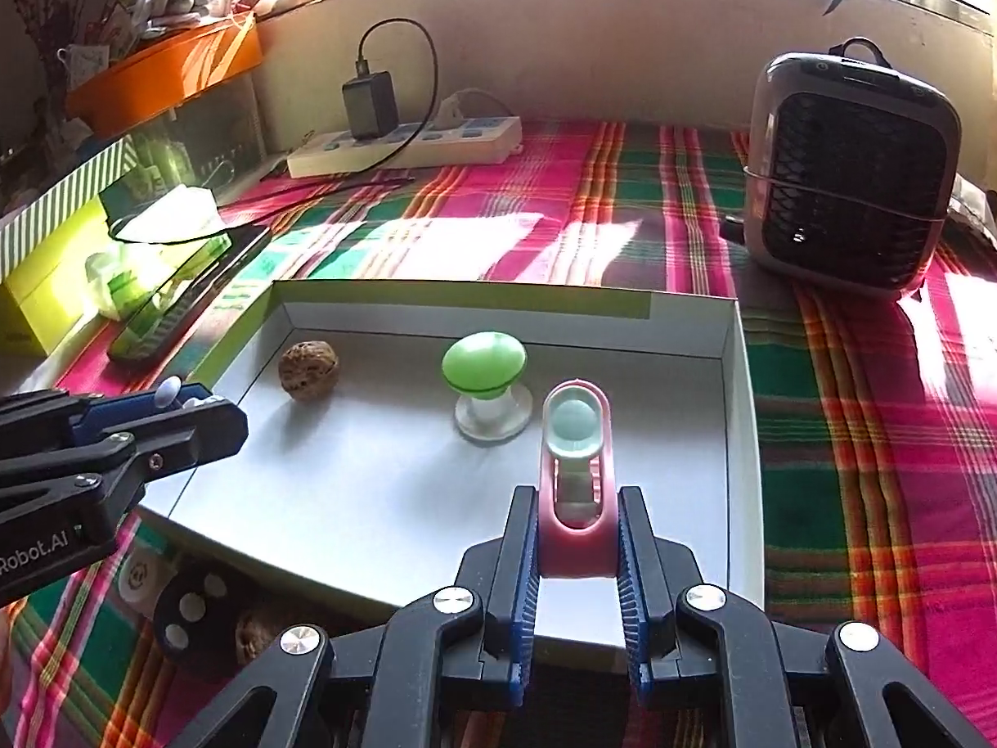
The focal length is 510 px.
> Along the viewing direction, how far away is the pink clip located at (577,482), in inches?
4.5 in, roughly.
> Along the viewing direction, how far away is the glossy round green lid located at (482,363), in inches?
7.5 in, roughly.
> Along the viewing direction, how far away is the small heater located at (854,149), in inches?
8.1 in, roughly.
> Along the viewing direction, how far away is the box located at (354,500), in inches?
7.2 in, roughly.
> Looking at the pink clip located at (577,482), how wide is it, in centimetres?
About 1.7 cm, judging by the image.
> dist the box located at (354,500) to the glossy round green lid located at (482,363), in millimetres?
About 76 mm.
